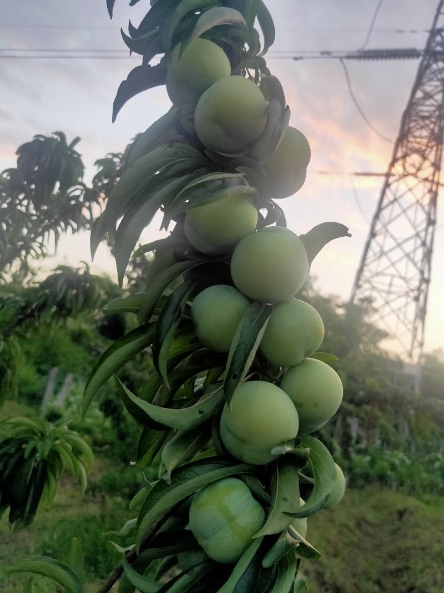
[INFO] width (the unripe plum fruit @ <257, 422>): 2 inches
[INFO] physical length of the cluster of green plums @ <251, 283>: 12 inches
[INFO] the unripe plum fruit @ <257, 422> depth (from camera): 14 inches
